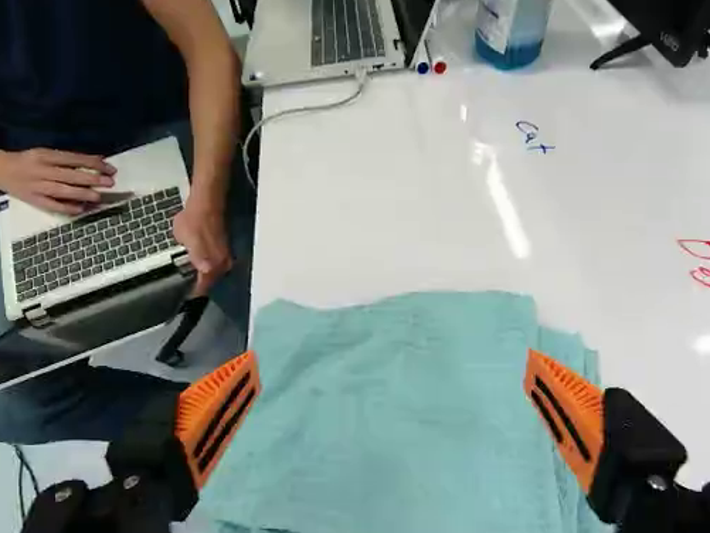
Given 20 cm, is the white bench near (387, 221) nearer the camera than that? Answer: nope
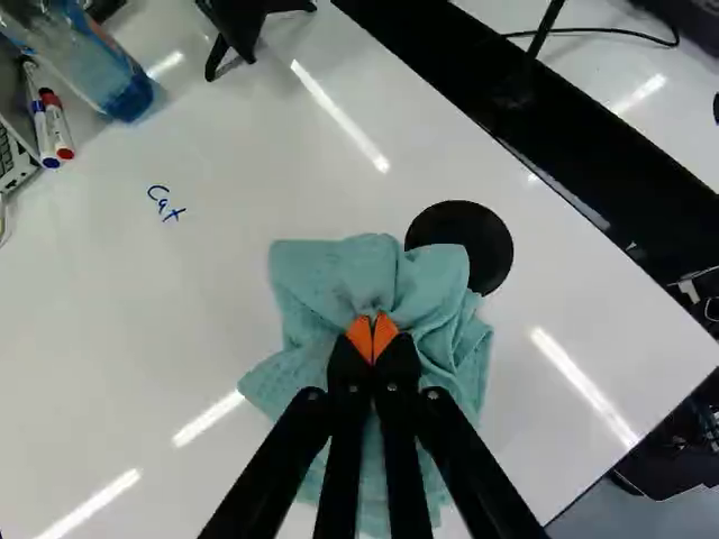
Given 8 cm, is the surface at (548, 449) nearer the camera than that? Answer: nope
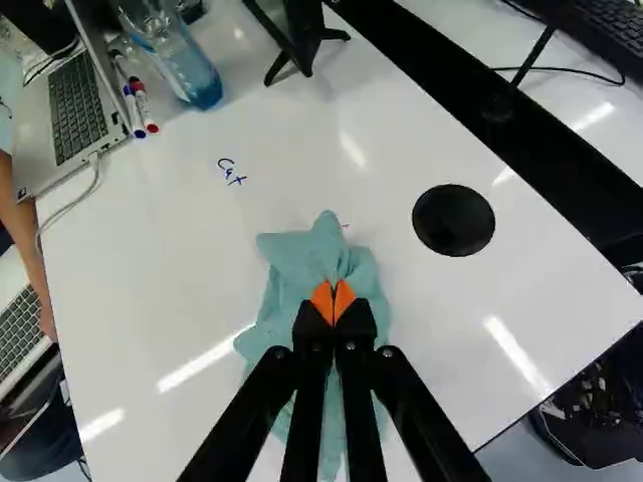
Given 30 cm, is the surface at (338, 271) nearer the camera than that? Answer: yep
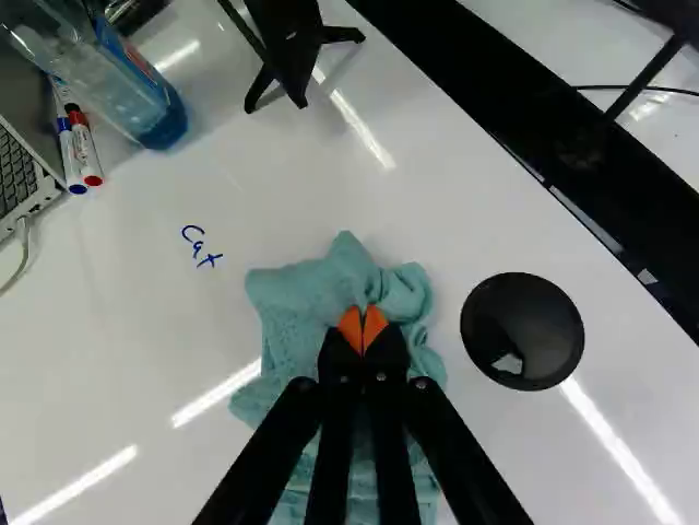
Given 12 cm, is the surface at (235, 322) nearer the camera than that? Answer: nope
